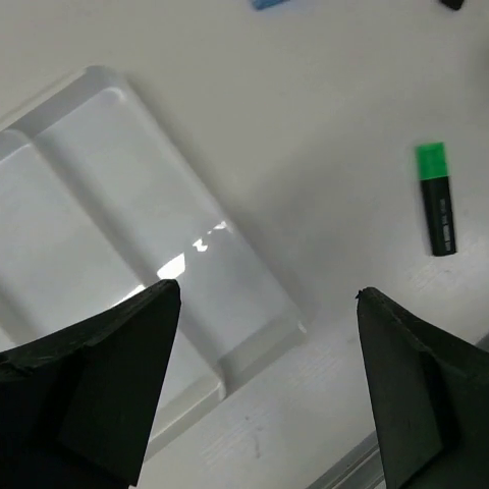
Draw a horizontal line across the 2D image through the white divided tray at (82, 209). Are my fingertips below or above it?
Below.
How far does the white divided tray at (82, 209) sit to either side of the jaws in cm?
16.0cm left.
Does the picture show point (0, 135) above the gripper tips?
Yes.
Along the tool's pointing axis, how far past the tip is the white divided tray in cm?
15.0cm.
